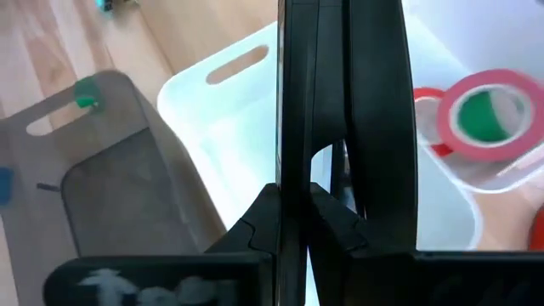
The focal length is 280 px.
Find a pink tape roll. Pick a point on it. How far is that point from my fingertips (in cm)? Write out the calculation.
Where the fingertips would meet: at (297, 201), depth ≈ 10.9 cm
Pink tape roll: at (497, 77), depth ≈ 18.5 cm
Ahead = object depth − fingertip depth = 18.5 − 10.9 = 7.6 cm
Right of the fingertips ≈ 14.3 cm
Down from the fingertips ≈ -7.0 cm
Straight-line distance = √(ahead² + right² + down²) = √(7.6² + 14.3² + (-7.0)²) = 17.6 cm
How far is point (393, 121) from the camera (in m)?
0.11
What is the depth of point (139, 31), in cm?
32.5
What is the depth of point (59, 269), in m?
0.03
